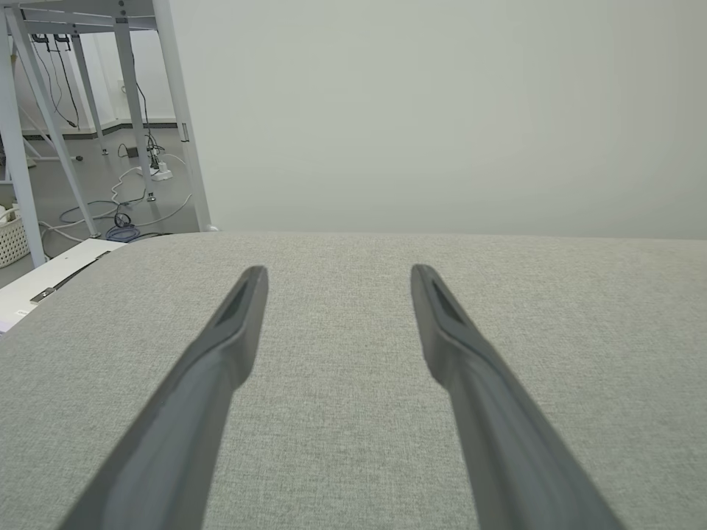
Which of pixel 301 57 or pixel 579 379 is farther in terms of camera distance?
pixel 301 57

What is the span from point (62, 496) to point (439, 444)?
22.6 centimetres

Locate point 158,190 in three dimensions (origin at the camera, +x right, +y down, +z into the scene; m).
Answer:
(-0.974, -0.377, 1.706)

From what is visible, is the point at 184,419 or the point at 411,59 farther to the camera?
the point at 411,59

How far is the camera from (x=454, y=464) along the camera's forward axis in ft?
0.710

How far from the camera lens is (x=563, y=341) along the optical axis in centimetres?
29.8

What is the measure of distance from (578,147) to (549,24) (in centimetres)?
21.0

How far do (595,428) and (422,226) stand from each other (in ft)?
1.741

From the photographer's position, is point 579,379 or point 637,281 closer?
point 579,379

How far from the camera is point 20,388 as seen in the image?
0.834ft

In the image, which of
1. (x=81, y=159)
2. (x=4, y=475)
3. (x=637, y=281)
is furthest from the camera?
(x=81, y=159)

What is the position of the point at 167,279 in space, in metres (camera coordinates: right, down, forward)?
(-0.203, 0.016, 0.377)

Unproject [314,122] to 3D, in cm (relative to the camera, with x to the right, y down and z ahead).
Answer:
(-6.8, -25.6, 62.9)

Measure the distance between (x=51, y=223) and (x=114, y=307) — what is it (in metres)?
1.452

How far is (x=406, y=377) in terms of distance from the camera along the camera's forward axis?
265 mm

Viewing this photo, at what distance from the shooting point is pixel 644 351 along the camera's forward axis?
29.0 centimetres

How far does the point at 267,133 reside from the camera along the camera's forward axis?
0.643 m

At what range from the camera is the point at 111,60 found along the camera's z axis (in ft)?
7.831

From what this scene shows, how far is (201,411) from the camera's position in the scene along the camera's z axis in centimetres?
6.4

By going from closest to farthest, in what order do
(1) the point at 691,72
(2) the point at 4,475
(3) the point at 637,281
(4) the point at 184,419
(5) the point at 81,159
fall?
(4) the point at 184,419
(2) the point at 4,475
(3) the point at 637,281
(1) the point at 691,72
(5) the point at 81,159

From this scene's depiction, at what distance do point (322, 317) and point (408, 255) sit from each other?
5.80 inches

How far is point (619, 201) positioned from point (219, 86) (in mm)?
760

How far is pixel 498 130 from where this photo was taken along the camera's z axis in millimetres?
626
